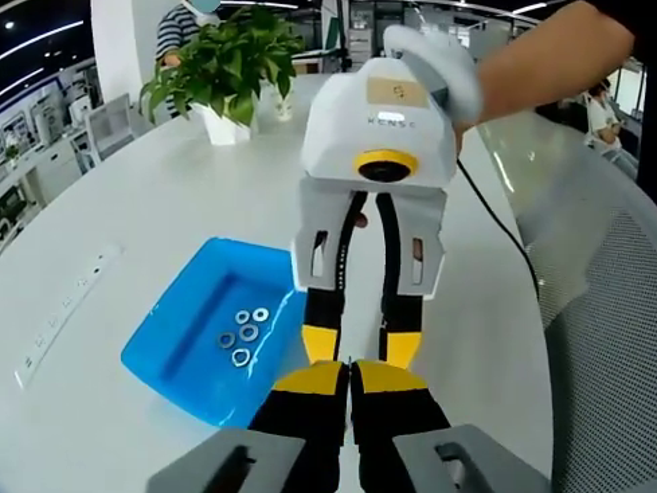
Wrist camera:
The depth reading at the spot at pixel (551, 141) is 2.863m.
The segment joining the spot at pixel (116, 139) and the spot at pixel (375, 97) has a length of 2.591m.
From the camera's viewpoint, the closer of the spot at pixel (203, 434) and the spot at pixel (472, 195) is the spot at pixel (203, 434).
